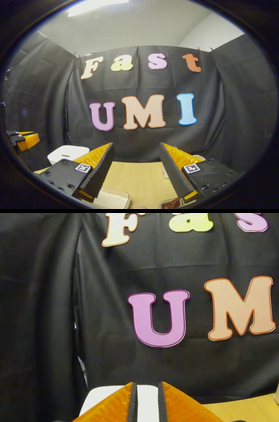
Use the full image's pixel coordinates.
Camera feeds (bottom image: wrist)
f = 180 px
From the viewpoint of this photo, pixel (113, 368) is 0.855 m away.
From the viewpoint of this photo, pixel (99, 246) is 0.907 m away.
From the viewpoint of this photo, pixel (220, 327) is 0.681 m away.
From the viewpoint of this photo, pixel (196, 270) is 0.711 m away.
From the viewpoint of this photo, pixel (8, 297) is 0.451 m away.
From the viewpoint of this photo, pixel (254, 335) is 0.639 m away.
